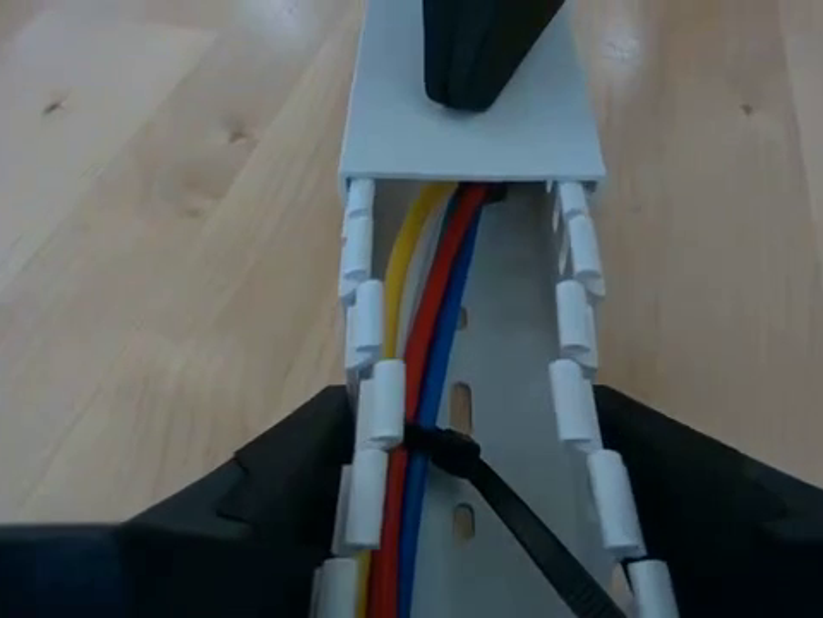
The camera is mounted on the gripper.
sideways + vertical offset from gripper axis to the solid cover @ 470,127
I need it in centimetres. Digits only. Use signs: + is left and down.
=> [0.1, -5.2]
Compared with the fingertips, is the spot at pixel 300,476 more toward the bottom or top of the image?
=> bottom
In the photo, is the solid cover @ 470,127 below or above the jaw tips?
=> above
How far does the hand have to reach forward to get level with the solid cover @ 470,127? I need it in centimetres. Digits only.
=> 1.8
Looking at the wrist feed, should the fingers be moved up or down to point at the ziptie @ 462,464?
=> down
